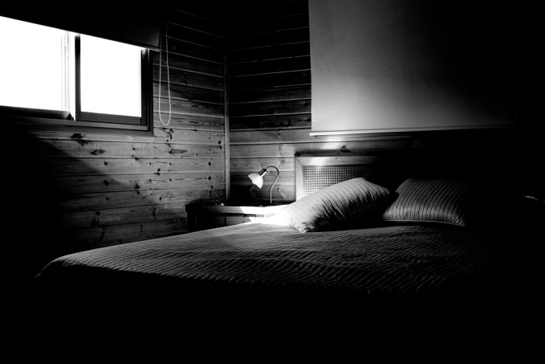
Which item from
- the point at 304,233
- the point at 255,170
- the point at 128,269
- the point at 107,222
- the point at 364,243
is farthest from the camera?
the point at 255,170

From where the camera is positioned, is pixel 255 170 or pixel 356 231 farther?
pixel 255 170

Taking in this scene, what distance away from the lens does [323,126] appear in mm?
4194

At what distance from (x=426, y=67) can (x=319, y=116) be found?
0.89 metres

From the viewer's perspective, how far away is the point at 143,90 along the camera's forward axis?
3.94 metres

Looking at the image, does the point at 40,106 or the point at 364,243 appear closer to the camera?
the point at 364,243

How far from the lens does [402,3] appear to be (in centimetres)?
382

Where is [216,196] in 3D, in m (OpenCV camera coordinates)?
(-0.48, 0.12, 4.62)

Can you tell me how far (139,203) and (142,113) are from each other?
653mm

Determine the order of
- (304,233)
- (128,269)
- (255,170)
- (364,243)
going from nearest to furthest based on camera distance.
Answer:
(128,269) → (364,243) → (304,233) → (255,170)

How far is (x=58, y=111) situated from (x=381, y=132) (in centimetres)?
221

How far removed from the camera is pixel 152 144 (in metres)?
3.98

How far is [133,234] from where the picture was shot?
386 cm

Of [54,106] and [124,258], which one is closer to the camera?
[124,258]

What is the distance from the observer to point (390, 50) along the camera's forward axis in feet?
12.8

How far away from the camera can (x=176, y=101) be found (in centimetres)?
420

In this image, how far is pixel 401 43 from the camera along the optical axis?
3.85 metres

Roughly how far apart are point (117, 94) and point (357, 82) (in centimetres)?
175

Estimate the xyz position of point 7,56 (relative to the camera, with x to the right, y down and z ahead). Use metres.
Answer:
(-1.53, -0.72, 3.14)

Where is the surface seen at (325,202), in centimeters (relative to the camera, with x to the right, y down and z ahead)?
(31, 12, 317)

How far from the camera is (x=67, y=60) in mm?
3423

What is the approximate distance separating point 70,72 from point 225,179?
5.57 feet

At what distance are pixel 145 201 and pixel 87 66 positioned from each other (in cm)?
102
